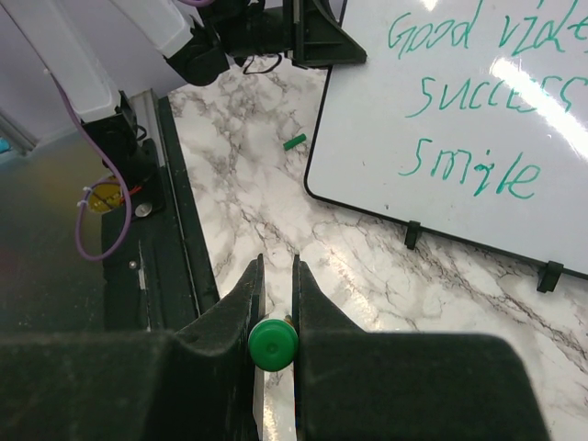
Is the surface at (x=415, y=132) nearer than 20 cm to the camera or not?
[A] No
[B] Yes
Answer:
[A] No
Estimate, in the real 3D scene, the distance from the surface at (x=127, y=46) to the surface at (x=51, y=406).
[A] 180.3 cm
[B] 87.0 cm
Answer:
[B] 87.0 cm
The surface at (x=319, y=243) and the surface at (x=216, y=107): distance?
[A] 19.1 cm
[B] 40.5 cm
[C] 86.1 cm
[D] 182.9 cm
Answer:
[B] 40.5 cm
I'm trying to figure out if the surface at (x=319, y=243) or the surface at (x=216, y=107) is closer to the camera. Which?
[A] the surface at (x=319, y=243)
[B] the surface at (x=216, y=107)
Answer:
[A] the surface at (x=319, y=243)
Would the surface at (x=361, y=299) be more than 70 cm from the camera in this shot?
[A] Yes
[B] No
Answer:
[B] No
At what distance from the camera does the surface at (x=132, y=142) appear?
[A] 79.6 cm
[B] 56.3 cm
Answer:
[B] 56.3 cm
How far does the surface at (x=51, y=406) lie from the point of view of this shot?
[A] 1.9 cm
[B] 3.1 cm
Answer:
[B] 3.1 cm
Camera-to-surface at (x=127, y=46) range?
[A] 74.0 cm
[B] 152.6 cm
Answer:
[A] 74.0 cm
